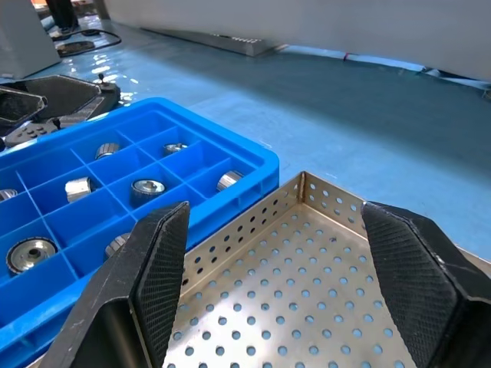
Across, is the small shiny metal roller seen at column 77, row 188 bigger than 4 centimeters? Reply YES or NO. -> NO
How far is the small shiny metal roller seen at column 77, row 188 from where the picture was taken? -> It's about 0.273 meters away.
